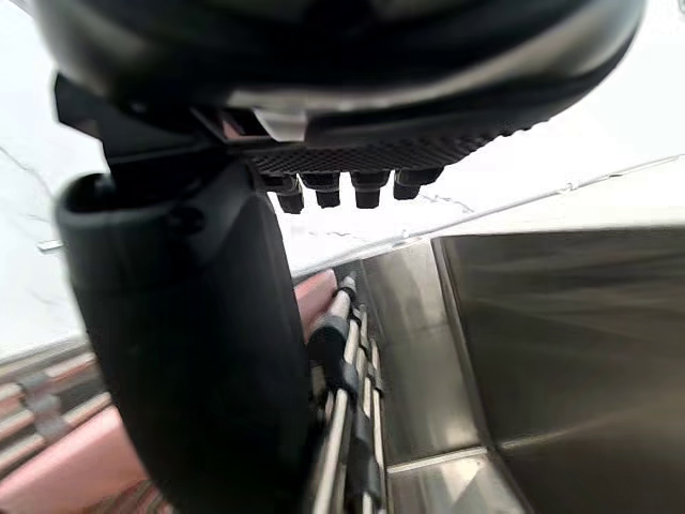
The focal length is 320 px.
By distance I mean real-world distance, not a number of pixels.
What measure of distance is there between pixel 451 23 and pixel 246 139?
0.039 m

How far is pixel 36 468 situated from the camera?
0.076 meters

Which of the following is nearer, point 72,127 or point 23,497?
point 72,127

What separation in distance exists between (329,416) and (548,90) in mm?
75

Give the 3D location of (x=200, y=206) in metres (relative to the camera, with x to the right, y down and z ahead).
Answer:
(-0.023, -0.009, 0.049)

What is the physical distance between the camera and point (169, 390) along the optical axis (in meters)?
0.052

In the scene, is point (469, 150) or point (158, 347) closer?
point (158, 347)

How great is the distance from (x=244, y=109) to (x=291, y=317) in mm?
39

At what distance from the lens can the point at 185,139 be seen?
5.3 cm

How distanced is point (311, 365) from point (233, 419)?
1.07 inches

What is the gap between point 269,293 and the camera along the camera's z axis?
0.060 m

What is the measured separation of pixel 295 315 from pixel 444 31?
5.5 cm

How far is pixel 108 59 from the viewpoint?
43 mm

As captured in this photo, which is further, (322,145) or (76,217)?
(322,145)

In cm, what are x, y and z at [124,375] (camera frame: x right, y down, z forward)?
(-3.5, 1.8, 5.1)

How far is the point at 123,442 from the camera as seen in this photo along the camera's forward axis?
0.079 m

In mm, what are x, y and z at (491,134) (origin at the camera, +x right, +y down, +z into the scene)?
(27, -24, 61)

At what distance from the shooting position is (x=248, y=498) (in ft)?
0.201

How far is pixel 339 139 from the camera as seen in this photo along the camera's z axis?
2.50 inches

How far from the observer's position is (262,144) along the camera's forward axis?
6.4 cm

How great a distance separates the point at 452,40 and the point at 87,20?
0.047 m
